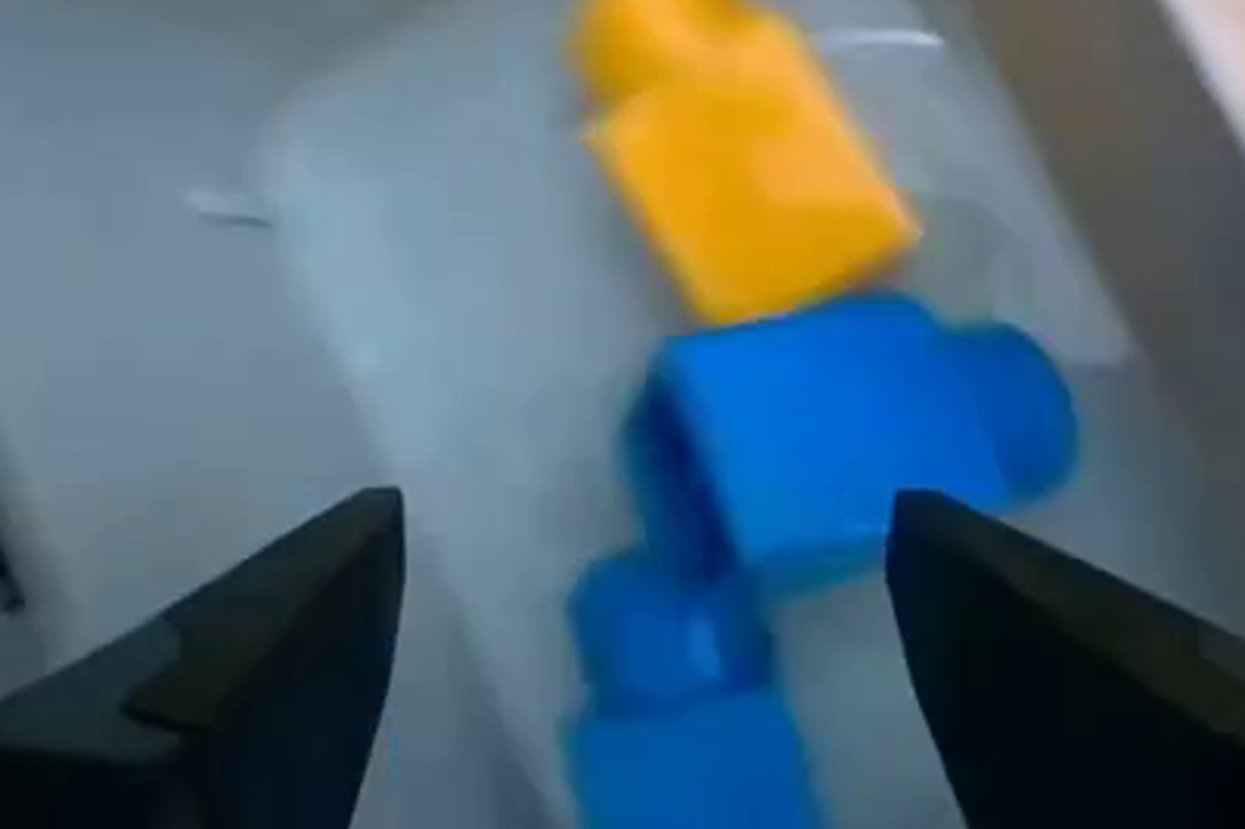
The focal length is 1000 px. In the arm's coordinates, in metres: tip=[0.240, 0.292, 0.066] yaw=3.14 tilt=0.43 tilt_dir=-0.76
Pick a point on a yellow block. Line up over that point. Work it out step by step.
Yellow block: pixel (737, 141)
Going straight down, the gripper lands at: (691, 476)
Gap right in the picture ~ 0.005 m
Gap up in the picture ~ 0.046 m
Picture right, in the arm's axes = (cos(yaw), sin(yaw)) = (cos(3.14), sin(3.14)) = (-1.000, 0.002)
Picture up, in the arm's axes = (-sin(yaw), cos(yaw)) = (-0.002, -1.000)
Move = gap right * picture right + gap up * picture up = 0.005 * (-1.000, 0.002) + 0.046 * (-0.002, -1.000) = (-0.005, -0.046) m
New position = tip + move = (0.240, 0.292) + (-0.005, -0.046) = (0.235, 0.246) m
Distance to move = sqrt((-0.005)**2 + (-0.046)**2) = 0.046 m
Lined up before the move (within 0.02 m)? 0.046 >= 0.02, so no
